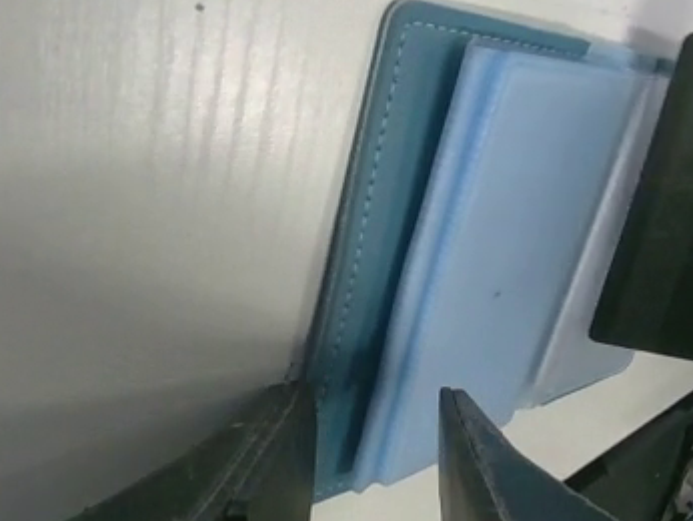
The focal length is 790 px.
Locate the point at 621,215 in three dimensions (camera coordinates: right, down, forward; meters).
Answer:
(0.072, -0.012, 0.200)

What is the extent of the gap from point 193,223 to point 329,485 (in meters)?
0.078

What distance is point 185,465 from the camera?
99 millimetres

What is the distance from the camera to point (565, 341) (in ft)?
0.692

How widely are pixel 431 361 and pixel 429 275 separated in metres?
0.021

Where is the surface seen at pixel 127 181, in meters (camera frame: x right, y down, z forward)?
(-0.029, -0.010, 0.107)

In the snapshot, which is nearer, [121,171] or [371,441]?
[121,171]

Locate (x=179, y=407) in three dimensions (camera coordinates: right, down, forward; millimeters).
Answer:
(-28, 24, 131)

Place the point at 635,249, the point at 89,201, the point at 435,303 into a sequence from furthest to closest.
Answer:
the point at 635,249 → the point at 435,303 → the point at 89,201

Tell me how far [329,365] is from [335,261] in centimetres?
2.3

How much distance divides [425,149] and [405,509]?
0.352 feet

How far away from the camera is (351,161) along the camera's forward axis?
136mm

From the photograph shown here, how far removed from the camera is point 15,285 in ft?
0.333

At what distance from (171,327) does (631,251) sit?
130 millimetres

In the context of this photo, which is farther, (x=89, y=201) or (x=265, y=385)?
(x=265, y=385)

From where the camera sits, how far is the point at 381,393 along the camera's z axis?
6.38 inches

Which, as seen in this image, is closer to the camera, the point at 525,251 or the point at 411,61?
the point at 411,61

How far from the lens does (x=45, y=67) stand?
9.3 cm

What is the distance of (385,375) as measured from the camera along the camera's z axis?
0.527 ft

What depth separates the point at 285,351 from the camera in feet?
0.474

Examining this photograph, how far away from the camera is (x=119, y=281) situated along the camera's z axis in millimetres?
113

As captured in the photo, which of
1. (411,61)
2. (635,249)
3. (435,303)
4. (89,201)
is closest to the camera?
(89,201)

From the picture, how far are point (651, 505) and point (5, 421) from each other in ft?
1.299
